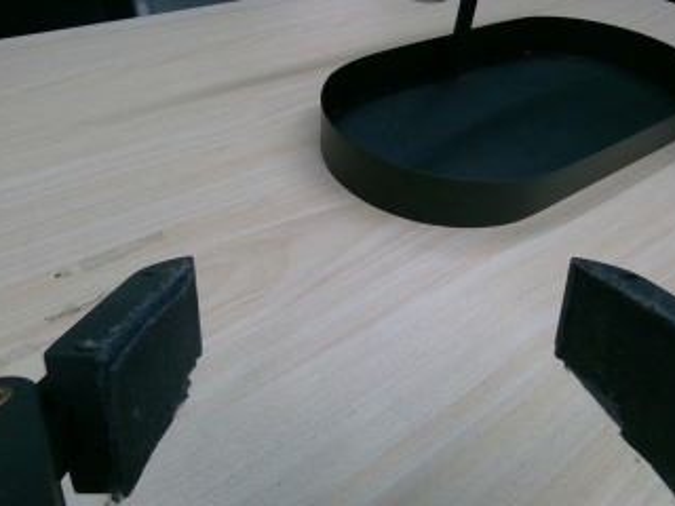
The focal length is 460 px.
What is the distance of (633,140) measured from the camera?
258 millimetres

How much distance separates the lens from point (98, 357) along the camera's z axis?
0.062 metres

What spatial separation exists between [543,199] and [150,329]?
0.220m

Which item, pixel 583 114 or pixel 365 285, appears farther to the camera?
pixel 583 114

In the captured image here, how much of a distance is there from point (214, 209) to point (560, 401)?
0.182 m

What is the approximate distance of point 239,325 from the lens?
0.190m

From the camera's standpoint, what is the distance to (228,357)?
17.9cm

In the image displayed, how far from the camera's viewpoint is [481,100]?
1.088 feet

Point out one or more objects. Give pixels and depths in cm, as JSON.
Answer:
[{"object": "tray wall", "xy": [481, 199], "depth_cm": 22.6}]

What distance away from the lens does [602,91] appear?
0.350m

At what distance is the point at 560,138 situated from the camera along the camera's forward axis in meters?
0.301

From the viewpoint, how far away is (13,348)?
0.178m

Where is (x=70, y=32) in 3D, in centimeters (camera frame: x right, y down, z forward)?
(-23.4, -19.3, 40.0)

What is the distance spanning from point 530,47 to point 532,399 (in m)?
0.332

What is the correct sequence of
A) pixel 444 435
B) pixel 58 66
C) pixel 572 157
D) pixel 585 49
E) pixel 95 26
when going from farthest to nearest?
pixel 95 26 > pixel 585 49 > pixel 58 66 > pixel 572 157 > pixel 444 435

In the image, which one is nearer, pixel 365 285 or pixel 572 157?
pixel 365 285

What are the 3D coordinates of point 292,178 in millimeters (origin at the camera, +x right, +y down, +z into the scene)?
(-26, -43, 263)

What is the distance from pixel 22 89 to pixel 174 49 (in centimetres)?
11.8
